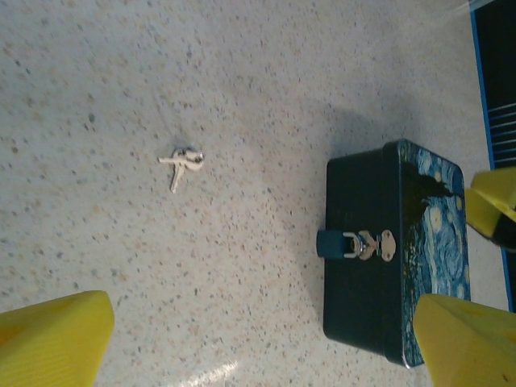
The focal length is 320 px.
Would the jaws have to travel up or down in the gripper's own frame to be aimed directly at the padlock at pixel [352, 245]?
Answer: down
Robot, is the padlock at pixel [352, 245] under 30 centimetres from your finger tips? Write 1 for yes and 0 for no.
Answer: 1
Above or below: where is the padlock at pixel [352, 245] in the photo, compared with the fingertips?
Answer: above
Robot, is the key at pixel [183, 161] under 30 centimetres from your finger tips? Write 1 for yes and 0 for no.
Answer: 1
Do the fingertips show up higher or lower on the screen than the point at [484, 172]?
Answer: lower
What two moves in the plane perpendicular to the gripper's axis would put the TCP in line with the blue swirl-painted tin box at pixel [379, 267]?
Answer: 9.1 centimetres to the right, 8.9 centimetres down
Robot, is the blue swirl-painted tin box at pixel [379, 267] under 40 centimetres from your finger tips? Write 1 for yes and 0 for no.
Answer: 1
